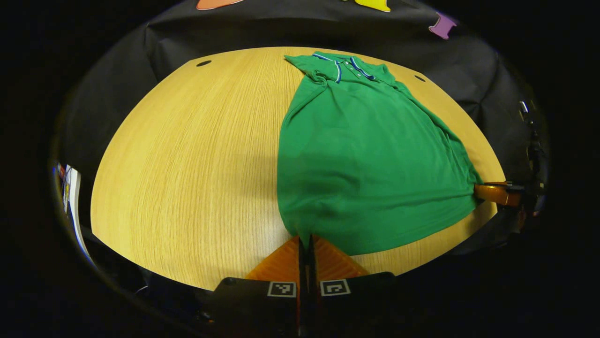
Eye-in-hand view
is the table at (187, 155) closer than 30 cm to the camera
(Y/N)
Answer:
Y
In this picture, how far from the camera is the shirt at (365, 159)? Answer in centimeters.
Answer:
16.5 cm
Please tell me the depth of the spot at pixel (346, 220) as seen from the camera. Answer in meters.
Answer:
0.139 m
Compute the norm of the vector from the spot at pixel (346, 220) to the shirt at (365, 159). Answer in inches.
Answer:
3.2 in
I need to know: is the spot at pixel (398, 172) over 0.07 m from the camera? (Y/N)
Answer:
Y
